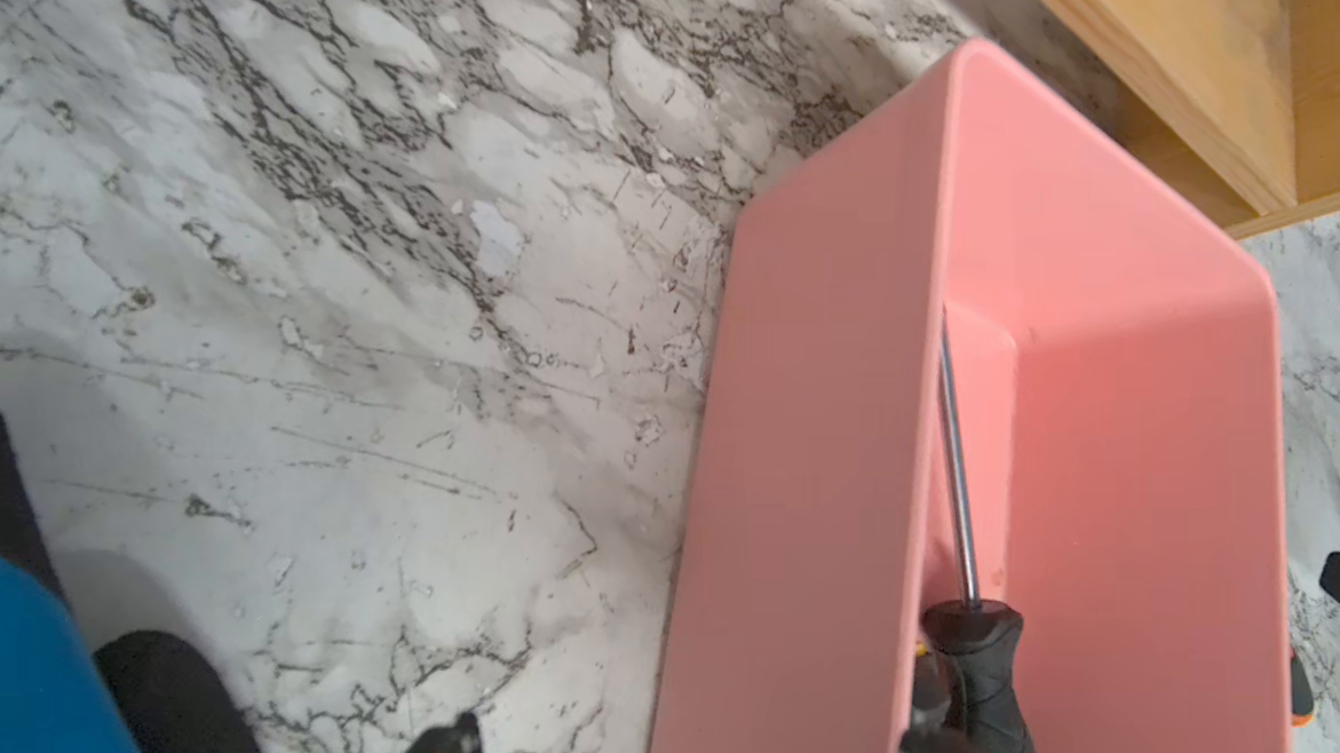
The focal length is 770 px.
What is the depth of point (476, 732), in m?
0.162
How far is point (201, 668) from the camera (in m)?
0.136
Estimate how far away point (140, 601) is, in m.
0.141
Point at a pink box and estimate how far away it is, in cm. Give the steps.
Location: (977, 208)
Opposite edges: (688, 521), (1282, 521)
Size in the image = 1282 - 688 = 594 px
Physical size ~ 16.7 cm
Depth = focal length * physical size / size in the image = 770 * 16.7 / 594 = 21.6 cm
